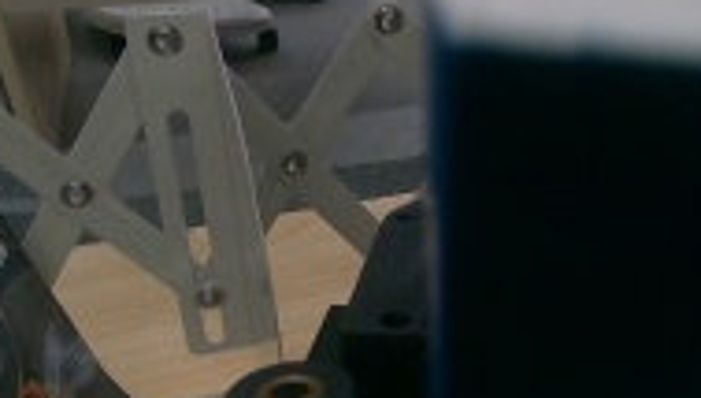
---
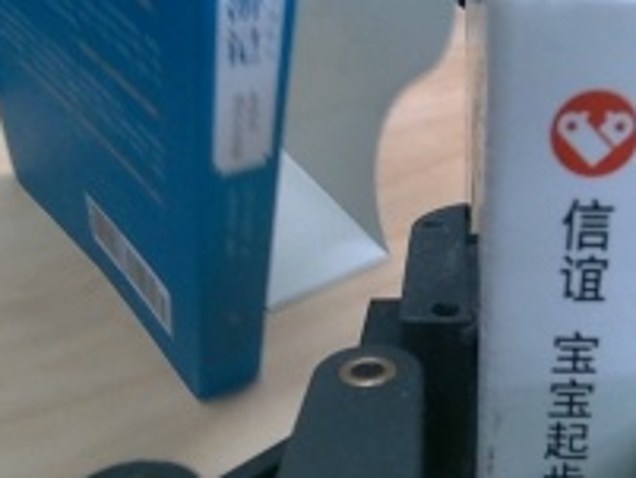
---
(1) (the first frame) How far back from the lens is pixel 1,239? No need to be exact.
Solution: 254mm
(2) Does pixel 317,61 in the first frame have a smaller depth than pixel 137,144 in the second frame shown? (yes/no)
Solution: No
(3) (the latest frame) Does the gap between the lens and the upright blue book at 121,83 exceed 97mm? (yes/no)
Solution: Yes
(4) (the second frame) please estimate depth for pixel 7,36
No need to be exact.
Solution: 299mm
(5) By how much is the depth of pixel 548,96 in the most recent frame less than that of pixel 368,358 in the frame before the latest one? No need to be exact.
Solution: 30mm
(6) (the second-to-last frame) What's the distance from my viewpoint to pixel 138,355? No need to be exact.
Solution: 349mm
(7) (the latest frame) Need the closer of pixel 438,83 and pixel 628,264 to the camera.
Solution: Pixel 628,264
